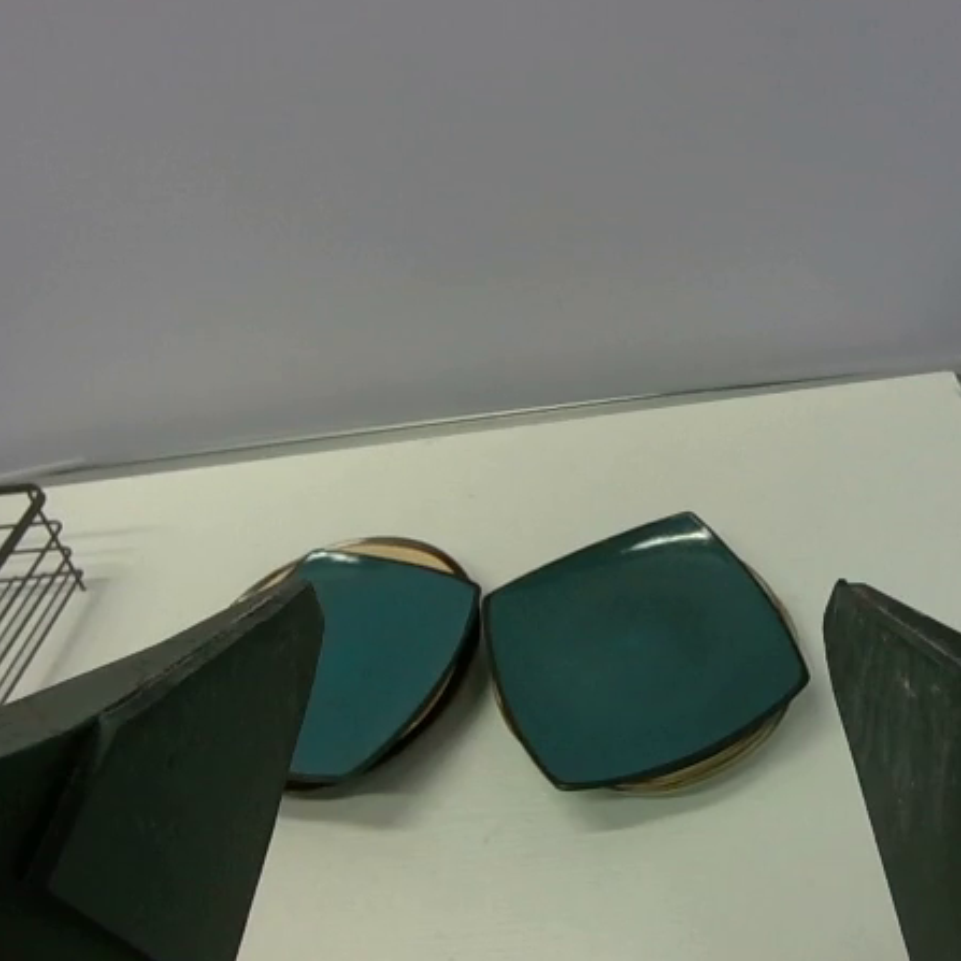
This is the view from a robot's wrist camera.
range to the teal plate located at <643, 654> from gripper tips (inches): 17
